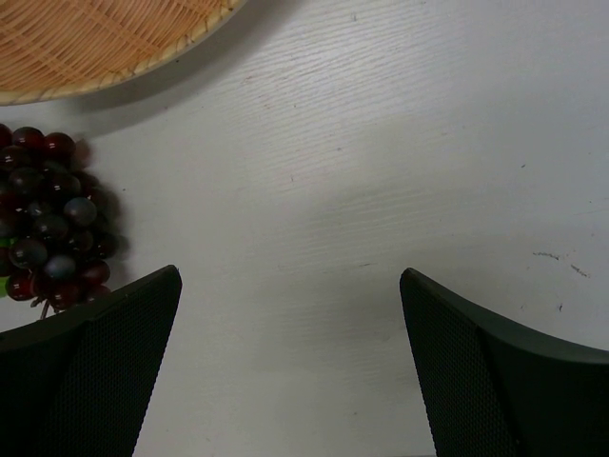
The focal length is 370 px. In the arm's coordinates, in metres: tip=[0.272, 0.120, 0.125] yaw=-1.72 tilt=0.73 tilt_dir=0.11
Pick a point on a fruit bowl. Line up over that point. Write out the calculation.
Fruit bowl: at (64, 48)
Going straight down, the gripper lands at: (333, 229)
Offset right in the image: about -0.174 m
Offset up in the image: about 0.117 m
Image right, in the arm's axes = (cos(yaw), sin(yaw)) = (cos(-1.72), sin(-1.72)) = (-0.149, -0.989)
Image up, in the arm's axes = (-sin(yaw), cos(yaw)) = (0.989, -0.149)
Move = offset right * image right + offset up * image up = -0.174 * (-0.149, -0.989) + 0.117 * (0.989, -0.149) = (0.142, 0.155) m
Goal = tip + move = (0.272, 0.120) + (0.142, 0.155) = (0.414, 0.275) m
Length of the move = sqrt(0.142^2 + 0.155^2) = 0.210 m
Lined up before the move (within 0.02 m)? 0.210 >= 0.02, so no
